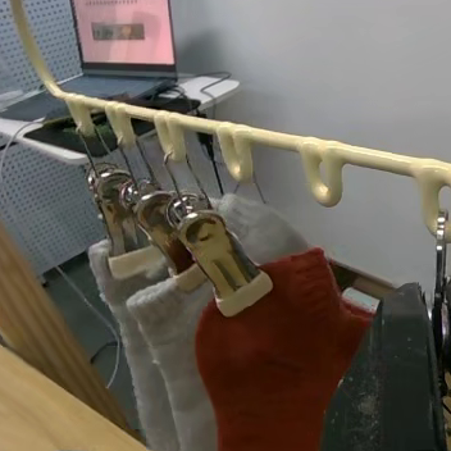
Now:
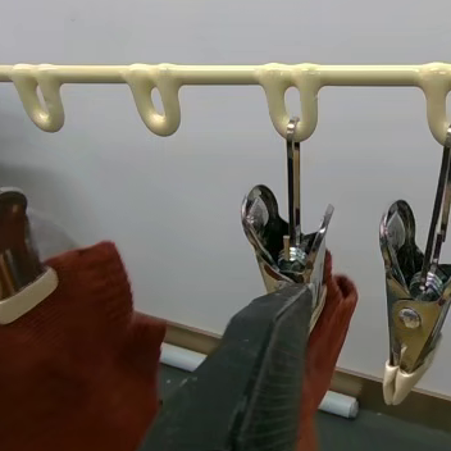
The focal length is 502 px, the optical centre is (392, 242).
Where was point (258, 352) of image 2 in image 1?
on the gripper
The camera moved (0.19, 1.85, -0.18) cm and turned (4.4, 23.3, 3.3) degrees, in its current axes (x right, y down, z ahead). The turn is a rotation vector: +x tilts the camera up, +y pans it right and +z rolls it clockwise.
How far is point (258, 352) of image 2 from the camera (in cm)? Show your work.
Match in image 1: it moves with the camera, so can't triangulate
Depth by eye ~ 7.3 cm
